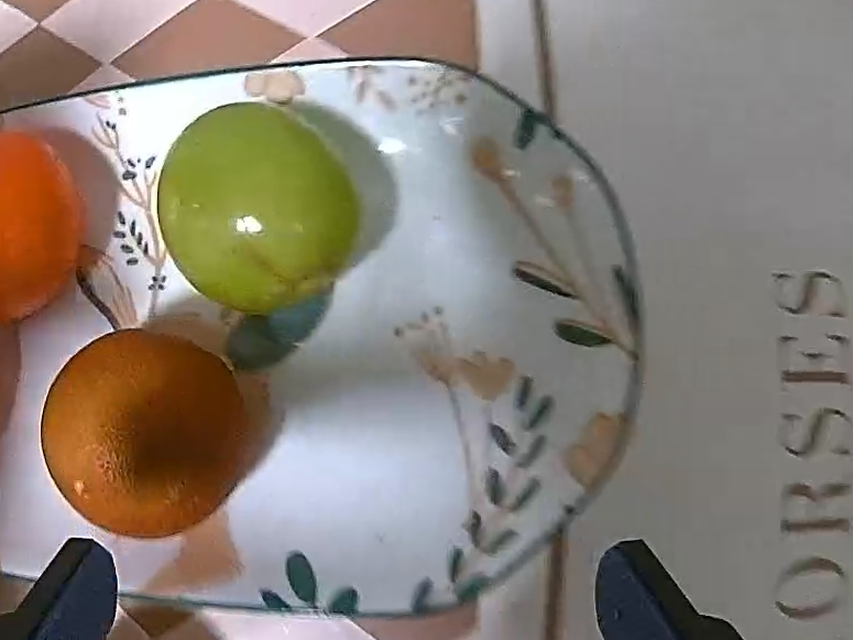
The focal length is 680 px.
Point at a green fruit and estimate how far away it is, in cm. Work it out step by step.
Pixel: (257, 208)
Edges: (179, 266), (332, 151)
Size in the image = sqrt((332 - 179)**2 + (266 - 151)**2) = 191 px
Real size ~ 4.8 cm
Depth = focal length * real size / size in the image = 680 * 4.8 / 191 = 17.1 cm
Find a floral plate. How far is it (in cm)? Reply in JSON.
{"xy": [446, 407], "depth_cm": 19.0}
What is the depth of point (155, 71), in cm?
23.3
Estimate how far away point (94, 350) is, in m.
0.164
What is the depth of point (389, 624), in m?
0.191
